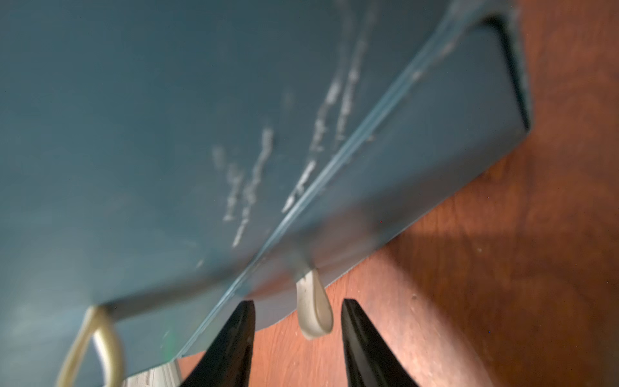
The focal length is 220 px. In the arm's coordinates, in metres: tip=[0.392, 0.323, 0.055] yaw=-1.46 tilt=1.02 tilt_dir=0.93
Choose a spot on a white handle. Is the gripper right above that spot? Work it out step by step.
White handle: at (315, 312)
Where the gripper would land: (303, 315)
Error right in the image ≈ 0.007 m
Error up in the image ≈ 0.002 m
Image right, in the arm's axes = (cos(yaw), sin(yaw)) = (cos(-1.46), sin(-1.46)) = (0.111, -0.994)
Image up, in the arm's axes = (-sin(yaw), cos(yaw)) = (0.994, 0.111)
Move = error right × image right + error up × image up = 0.007 × (0.111, -0.994) + 0.002 × (0.994, 0.111) = (0.003, -0.007) m
Target = tip + move = (0.392, 0.323) + (0.003, -0.007) = (0.395, 0.316) m
Distance to move = √(0.003² + (-0.007)²) = 0.008 m
Lined up (within 0.02 m)? 0.008 < 0.02, so yes
